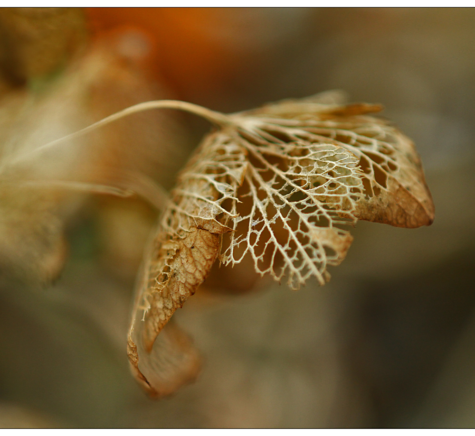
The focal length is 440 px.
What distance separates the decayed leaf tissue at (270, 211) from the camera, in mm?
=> 30 mm
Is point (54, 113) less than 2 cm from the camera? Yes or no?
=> no
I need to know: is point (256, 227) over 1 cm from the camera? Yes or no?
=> yes
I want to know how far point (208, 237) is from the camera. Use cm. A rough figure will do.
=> 3 cm
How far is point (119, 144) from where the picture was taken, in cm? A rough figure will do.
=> 5 cm
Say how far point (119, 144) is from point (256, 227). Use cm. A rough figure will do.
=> 2 cm
